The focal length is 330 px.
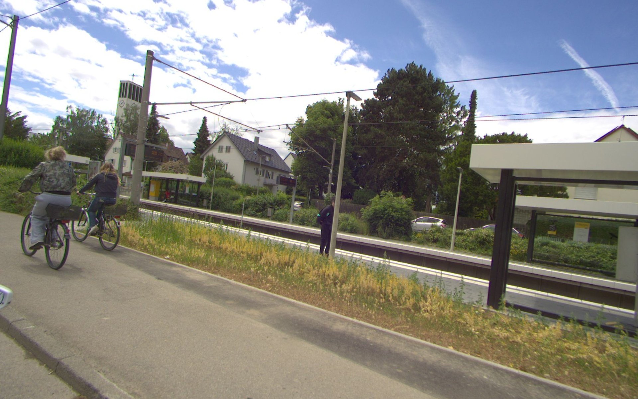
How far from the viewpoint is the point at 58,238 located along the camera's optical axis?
205 inches

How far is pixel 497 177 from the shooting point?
6.84 meters

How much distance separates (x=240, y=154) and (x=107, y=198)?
1811 inches

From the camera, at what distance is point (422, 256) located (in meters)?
16.1

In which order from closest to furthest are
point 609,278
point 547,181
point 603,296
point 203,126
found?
1. point 547,181
2. point 603,296
3. point 609,278
4. point 203,126

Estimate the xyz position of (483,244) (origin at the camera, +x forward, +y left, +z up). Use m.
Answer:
(17.44, -8.69, -1.84)

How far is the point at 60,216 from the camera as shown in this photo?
4939mm

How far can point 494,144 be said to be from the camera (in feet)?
18.5

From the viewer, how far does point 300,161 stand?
1496 inches

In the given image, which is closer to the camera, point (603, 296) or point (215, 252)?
point (215, 252)

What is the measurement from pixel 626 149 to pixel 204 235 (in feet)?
28.3

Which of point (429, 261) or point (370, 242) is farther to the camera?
point (370, 242)

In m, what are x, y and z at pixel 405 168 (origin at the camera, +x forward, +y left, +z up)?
(34.20, -8.82, 4.03)

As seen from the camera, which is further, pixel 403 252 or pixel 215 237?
pixel 403 252

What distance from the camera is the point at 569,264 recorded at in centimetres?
1489

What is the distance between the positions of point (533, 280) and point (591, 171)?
10.3 m

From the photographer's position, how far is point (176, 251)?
7140mm

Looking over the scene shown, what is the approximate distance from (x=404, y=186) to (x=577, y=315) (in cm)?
2989

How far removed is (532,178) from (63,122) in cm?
10081

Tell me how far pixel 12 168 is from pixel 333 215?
14.9 m

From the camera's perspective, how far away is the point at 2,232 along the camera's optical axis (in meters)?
7.35

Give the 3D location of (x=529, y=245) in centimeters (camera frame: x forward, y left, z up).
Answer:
(1595, -1017, -172)

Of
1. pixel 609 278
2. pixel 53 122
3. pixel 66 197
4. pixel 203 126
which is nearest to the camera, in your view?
pixel 66 197
